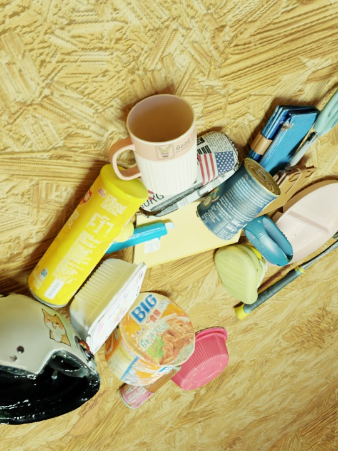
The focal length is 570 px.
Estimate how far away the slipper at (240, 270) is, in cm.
111.8
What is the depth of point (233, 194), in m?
0.833
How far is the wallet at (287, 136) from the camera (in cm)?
90.3
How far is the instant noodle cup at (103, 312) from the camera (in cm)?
89.2
